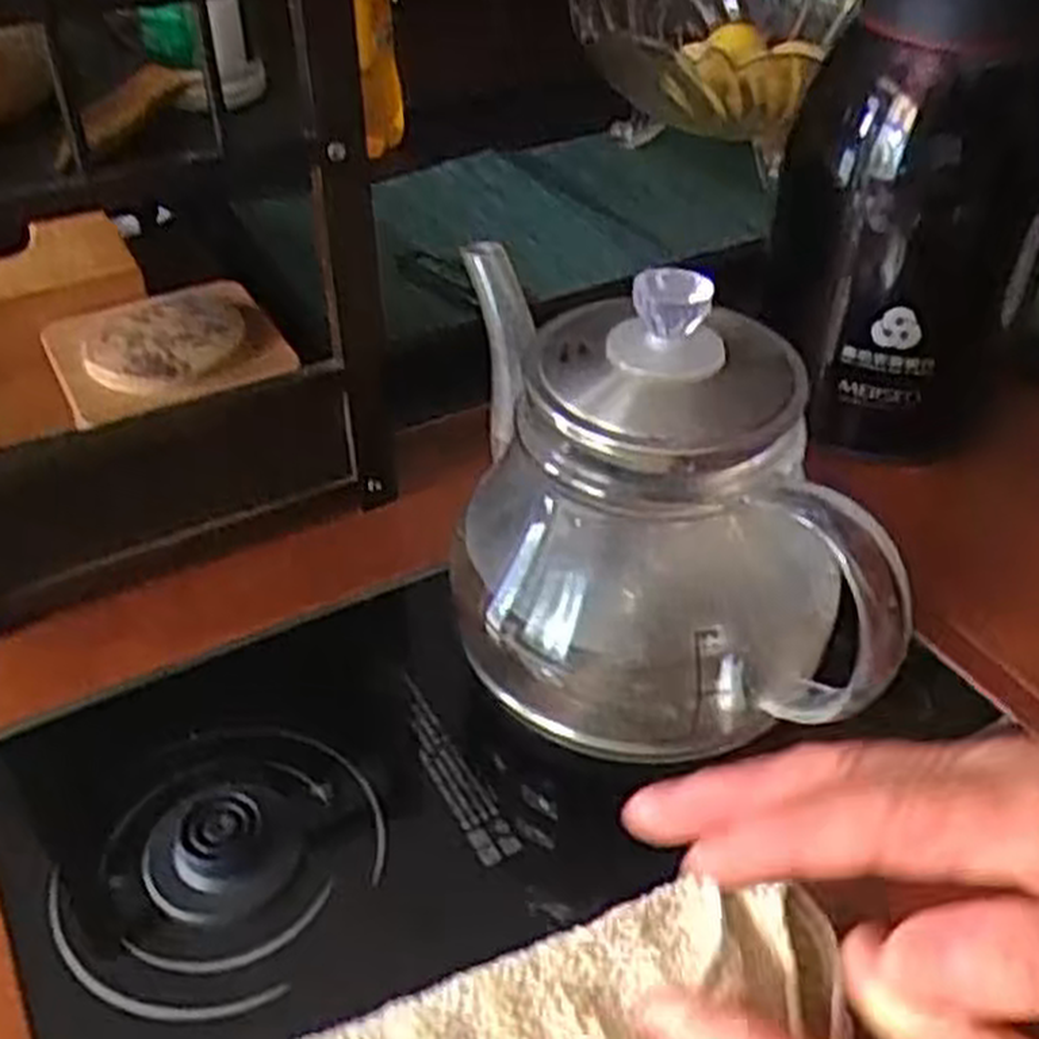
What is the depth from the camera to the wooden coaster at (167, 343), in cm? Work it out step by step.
Opposite edges: (55, 378), (270, 319)
Physical span across the view ≈ 10.1 cm
Apparent span = sqrt((270 - 55)^2 + (378 - 319)^2) = 223 px
Focal length ≈ 1080 px
Depth = focal length * physical span / apparent span = 1080 * 10.1 / 223 = 48.9 cm
